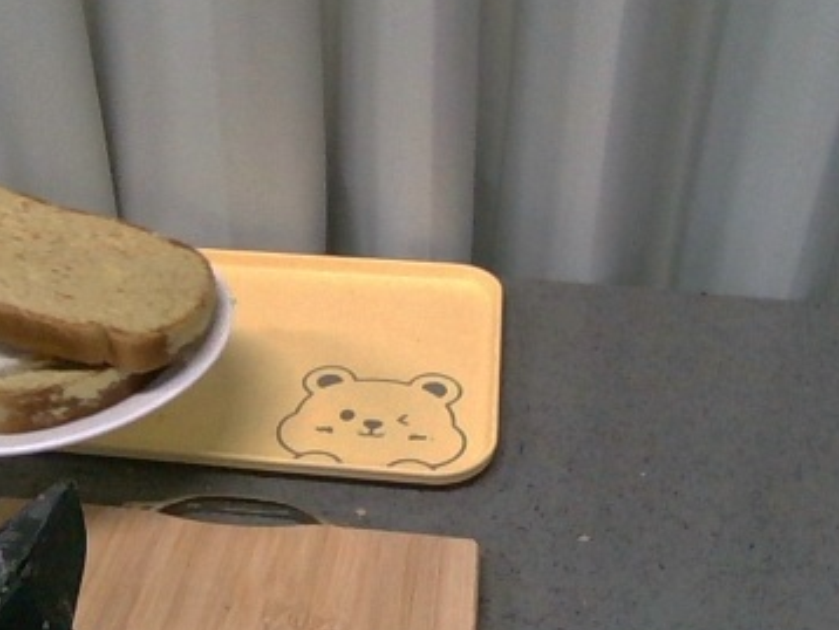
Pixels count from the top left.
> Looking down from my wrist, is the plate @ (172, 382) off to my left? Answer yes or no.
Yes.
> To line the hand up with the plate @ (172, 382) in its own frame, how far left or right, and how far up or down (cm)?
Left 10.3 centimeters / down 18.7 centimeters.
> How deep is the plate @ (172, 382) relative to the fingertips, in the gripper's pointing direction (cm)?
Roughly 28.6 centimeters.
